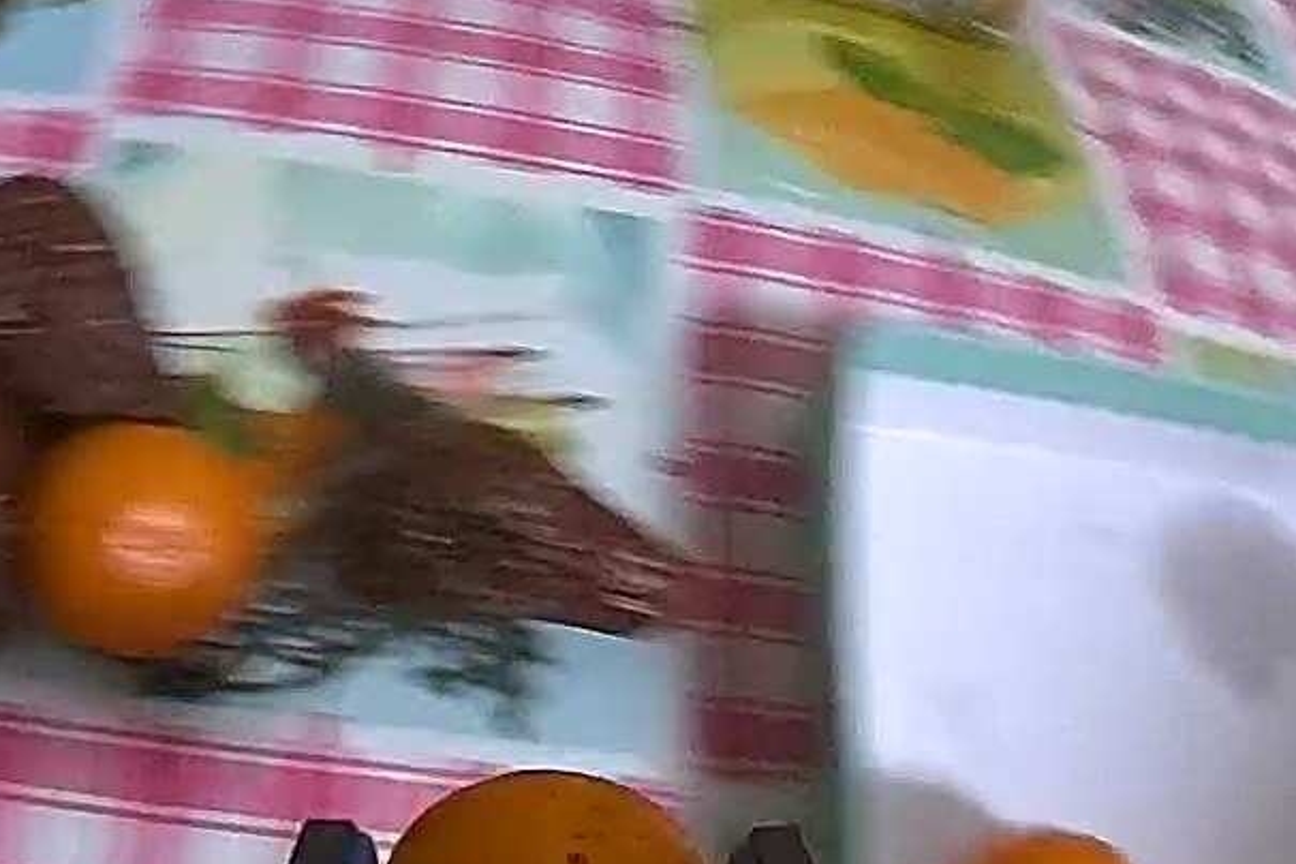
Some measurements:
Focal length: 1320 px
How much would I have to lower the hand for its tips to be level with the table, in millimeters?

The drop is 77 millimetres.

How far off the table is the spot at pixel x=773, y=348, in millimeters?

Its height is 0 millimetres.

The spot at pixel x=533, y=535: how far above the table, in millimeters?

It's 23 millimetres up.

